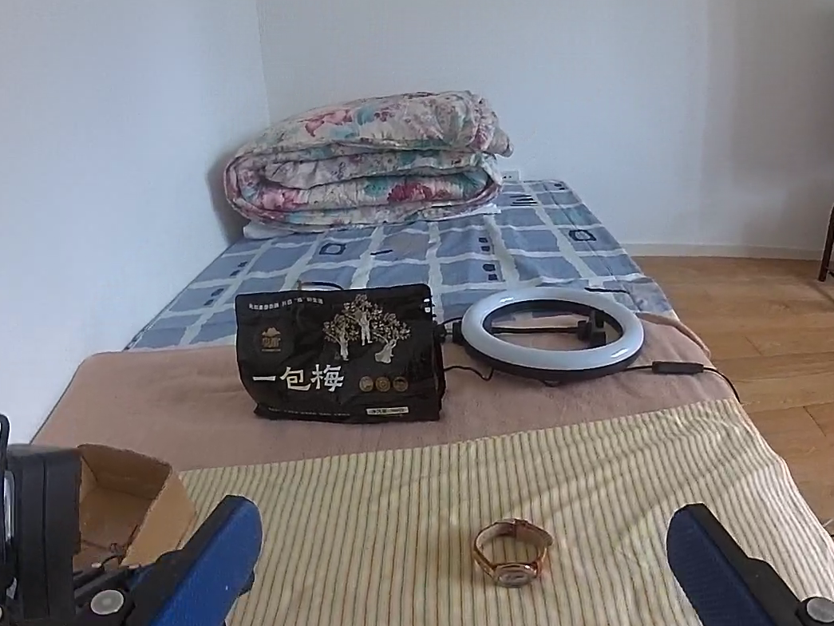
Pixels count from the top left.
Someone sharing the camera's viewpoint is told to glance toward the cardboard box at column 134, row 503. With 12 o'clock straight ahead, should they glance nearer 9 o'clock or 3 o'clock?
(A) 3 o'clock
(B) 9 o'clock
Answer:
(B)
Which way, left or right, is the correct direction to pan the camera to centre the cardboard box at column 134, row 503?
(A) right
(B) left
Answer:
(B)
